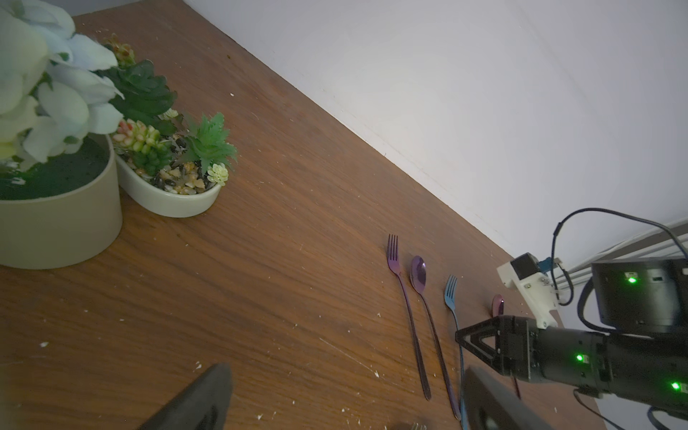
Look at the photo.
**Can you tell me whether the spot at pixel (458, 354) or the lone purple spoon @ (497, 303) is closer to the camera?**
It's the spot at pixel (458, 354).

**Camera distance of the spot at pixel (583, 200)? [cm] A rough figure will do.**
The camera is 62 cm from the spot at pixel (583, 200).

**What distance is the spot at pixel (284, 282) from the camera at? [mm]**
Estimated at 290 mm.

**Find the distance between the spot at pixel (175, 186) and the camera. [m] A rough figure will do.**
The spot at pixel (175, 186) sits about 0.22 m away.

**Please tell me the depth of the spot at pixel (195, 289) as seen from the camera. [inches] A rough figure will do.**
Looks like 9 in.

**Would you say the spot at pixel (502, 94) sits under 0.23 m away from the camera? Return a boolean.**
False

